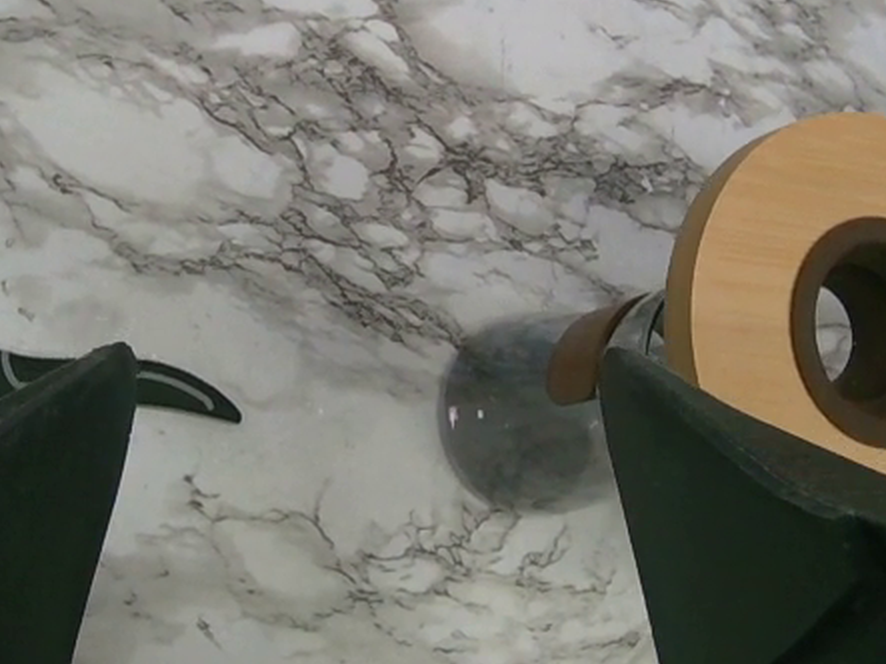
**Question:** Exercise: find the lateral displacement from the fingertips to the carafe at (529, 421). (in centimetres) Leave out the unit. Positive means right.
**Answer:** +6.5

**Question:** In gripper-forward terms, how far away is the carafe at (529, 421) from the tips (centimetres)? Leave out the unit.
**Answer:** 9.6

